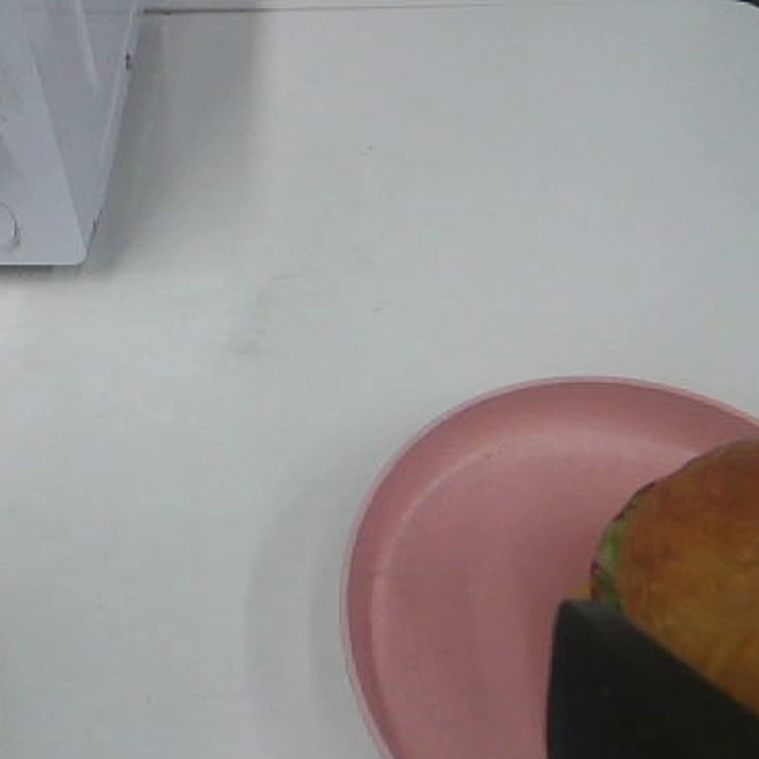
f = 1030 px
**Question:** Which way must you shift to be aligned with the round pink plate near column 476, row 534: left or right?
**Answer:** Hmm, right.

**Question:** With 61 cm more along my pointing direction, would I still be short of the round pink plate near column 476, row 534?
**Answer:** no

